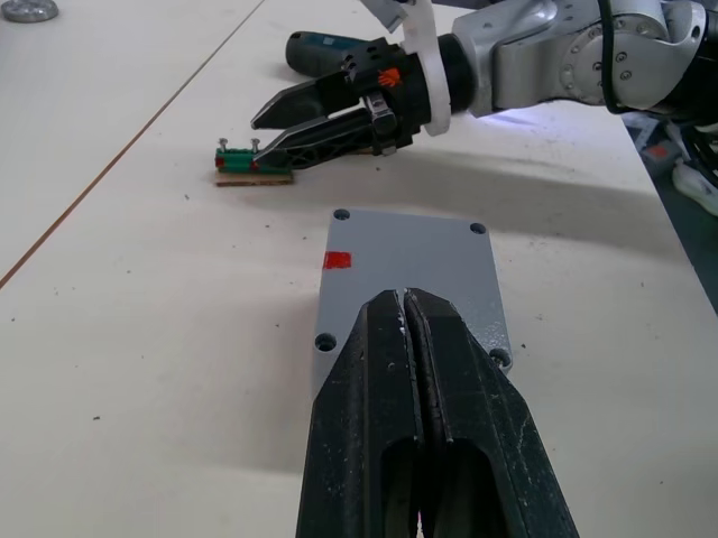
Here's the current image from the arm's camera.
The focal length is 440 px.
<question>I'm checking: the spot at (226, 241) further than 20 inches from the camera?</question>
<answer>No.</answer>
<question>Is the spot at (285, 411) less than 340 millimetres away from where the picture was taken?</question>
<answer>Yes.</answer>
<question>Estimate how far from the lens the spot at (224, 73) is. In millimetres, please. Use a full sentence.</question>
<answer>From where the picture was taken, the spot at (224, 73) is about 394 millimetres away.</answer>
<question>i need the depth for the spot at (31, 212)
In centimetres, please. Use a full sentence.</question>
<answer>From where the picture was taken, the spot at (31, 212) is about 25.7 centimetres away.</answer>
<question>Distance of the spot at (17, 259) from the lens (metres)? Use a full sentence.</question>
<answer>Looking through the camera, the spot at (17, 259) is about 0.233 metres away.</answer>
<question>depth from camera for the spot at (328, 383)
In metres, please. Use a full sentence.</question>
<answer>In camera coordinates, the spot at (328, 383) has a depth of 0.070 metres.</answer>
